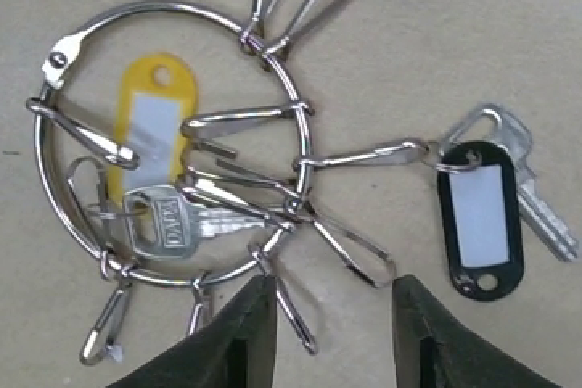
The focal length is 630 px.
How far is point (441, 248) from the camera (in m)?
0.189
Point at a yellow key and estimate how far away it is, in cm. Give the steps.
Position in the image: (158, 84)
Opposite edges: (142, 185), (166, 54)
Span in pixels = sqrt((166 - 142)**2 + (185 - 54)**2) = 133 px
Actual span ~ 4.0 cm
Depth = focal length * actual span / span in pixels = 630 * 4.0 / 133 = 18.9 cm
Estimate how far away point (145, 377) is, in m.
0.087
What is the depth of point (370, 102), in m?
0.180
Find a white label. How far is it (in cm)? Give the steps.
Position in the image: (479, 200)
Opposite edges: (474, 169), (486, 267)
Span in pixels = sqrt((486 - 474)**2 + (267 - 169)**2) = 99 px
Actual span ~ 2.9 cm
Depth = focal length * actual span / span in pixels = 630 * 2.9 / 99 = 18.5 cm
